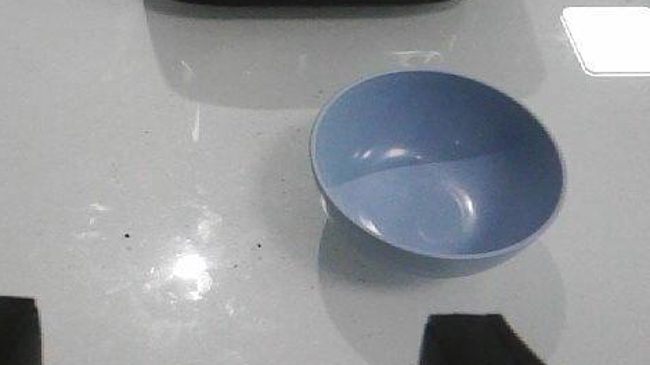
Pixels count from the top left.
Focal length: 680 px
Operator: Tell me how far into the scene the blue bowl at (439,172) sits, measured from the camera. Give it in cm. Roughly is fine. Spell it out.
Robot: forty-two centimetres
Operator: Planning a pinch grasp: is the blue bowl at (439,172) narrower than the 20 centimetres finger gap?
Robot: yes
